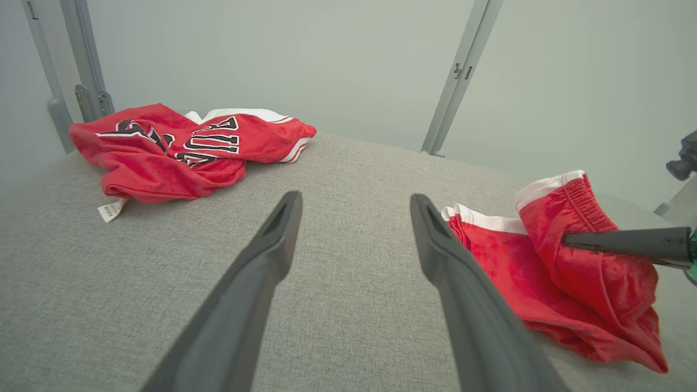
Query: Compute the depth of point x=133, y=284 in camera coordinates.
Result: ~19 centimetres
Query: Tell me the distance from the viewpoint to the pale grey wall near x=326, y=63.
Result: ~67 centimetres
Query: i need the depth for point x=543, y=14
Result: ~60 centimetres
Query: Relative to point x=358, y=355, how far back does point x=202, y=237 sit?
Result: ~5 centimetres
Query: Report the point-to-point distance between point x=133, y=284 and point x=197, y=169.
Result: ~12 centimetres
